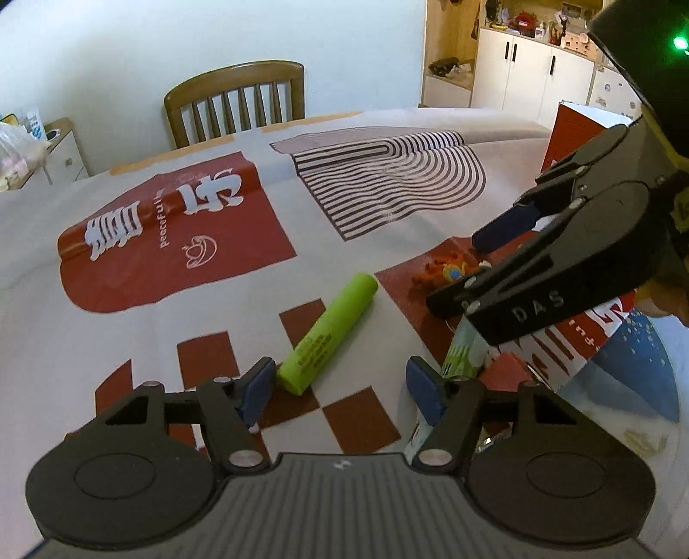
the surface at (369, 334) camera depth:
18.2 cm
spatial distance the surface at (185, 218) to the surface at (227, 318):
12.4 cm
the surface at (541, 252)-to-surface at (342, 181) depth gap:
18.2 cm
